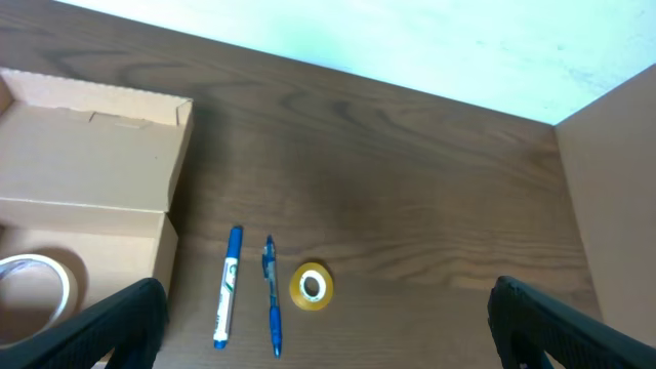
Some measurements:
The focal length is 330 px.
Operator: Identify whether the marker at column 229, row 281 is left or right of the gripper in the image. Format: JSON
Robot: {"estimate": "left"}
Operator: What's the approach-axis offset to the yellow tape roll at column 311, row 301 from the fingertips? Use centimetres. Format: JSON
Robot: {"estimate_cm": 24.3}
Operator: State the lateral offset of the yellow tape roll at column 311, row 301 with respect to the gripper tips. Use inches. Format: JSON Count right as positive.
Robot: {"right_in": -0.8}
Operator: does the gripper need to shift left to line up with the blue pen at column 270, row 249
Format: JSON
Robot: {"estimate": true}
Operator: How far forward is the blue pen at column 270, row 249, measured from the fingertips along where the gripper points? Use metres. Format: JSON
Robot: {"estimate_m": 0.290}
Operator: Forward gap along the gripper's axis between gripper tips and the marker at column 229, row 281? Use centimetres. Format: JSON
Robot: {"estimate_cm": 24.3}
